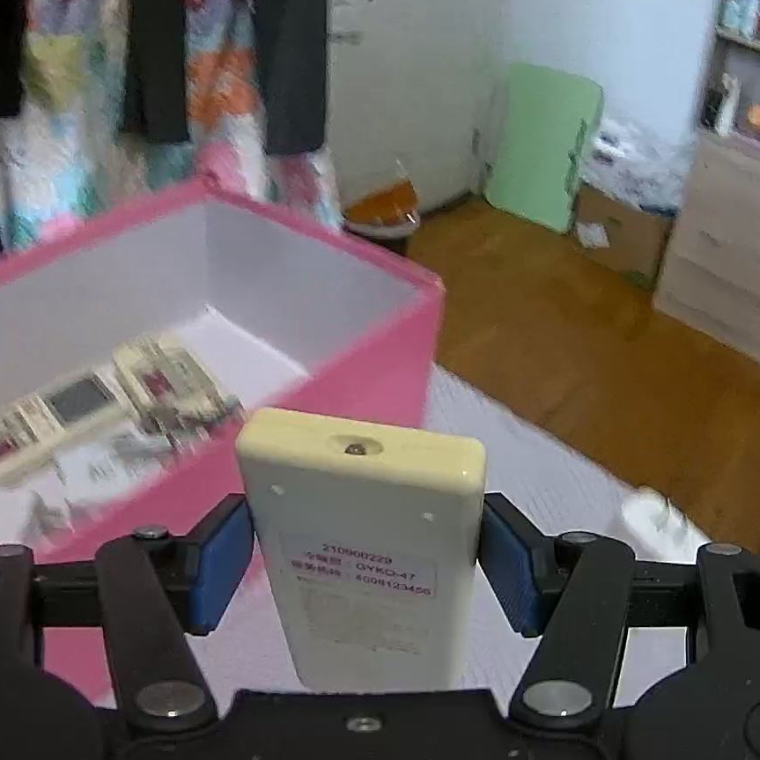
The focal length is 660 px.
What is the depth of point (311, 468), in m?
0.114
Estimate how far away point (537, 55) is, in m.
2.203
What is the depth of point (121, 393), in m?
0.405
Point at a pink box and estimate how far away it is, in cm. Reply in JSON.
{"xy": [305, 317], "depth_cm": 43.8}
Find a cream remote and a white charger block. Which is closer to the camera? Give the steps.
Cream remote: pixel (40, 424), depth ≈ 37.2 cm
White charger block: pixel (368, 515), depth ≈ 11.6 cm
Comparison: 11.6 < 37.2
Answer: white charger block
